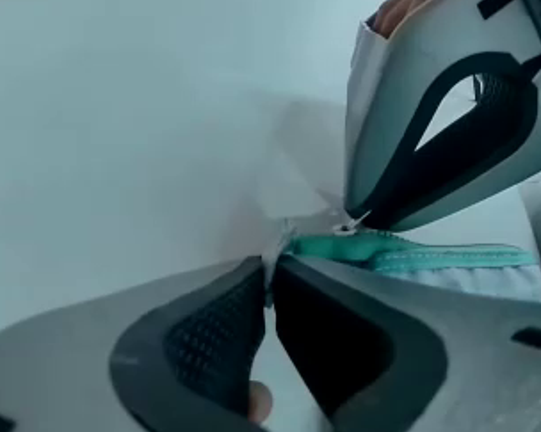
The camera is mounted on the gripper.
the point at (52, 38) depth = 0.130 metres
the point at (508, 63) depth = 0.065 metres
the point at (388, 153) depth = 0.101 metres
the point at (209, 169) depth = 0.133 metres
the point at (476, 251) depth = 0.139 metres
